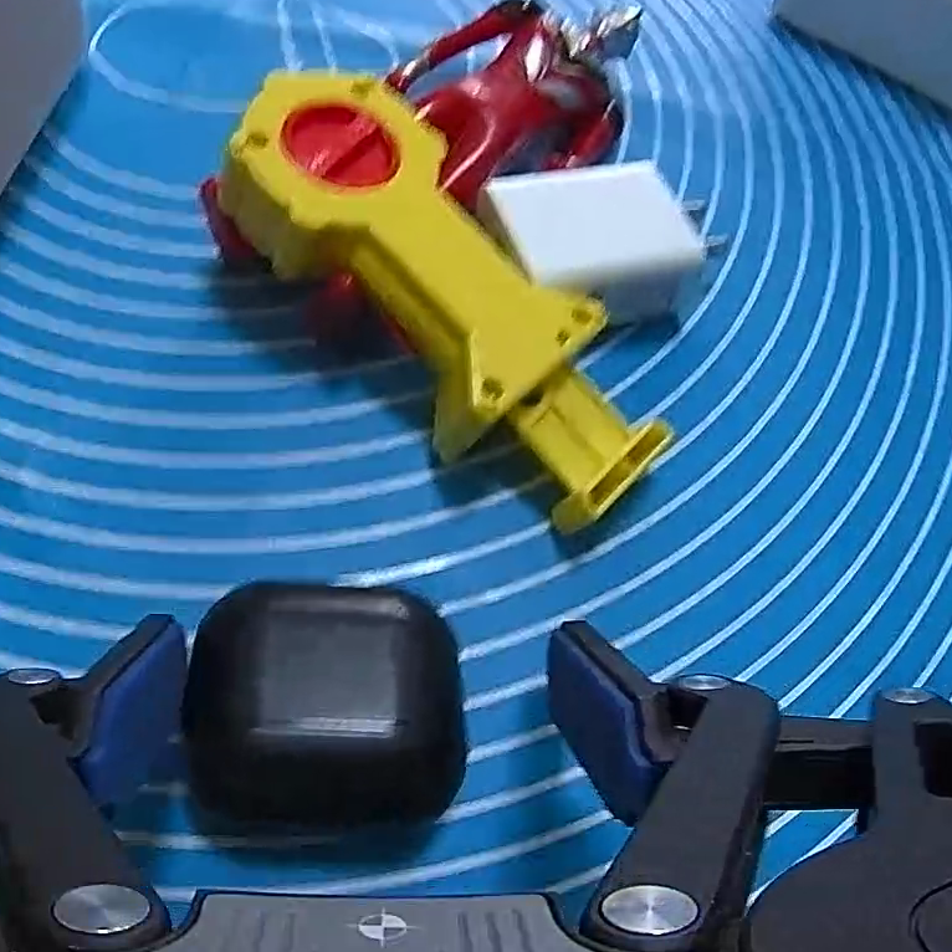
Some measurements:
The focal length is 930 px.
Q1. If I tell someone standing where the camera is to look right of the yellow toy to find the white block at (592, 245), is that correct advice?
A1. Yes.

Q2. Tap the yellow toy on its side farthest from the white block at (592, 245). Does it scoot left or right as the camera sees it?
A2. Right.

